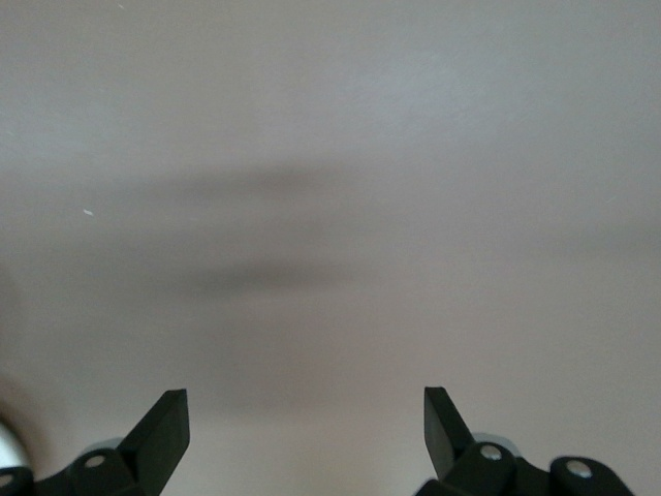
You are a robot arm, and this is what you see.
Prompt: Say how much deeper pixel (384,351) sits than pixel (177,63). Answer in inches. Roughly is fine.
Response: 3 inches

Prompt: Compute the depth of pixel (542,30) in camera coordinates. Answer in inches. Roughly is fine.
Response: 15 inches

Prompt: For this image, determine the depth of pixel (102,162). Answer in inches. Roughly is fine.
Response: 17 inches

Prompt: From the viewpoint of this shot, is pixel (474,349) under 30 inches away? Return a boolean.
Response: True

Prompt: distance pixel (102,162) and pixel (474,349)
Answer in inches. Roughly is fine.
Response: 18 inches

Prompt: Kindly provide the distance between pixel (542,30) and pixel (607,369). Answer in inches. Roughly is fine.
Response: 15 inches

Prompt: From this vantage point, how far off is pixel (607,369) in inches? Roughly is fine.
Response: 18 inches

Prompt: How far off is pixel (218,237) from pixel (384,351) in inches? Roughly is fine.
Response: 9 inches

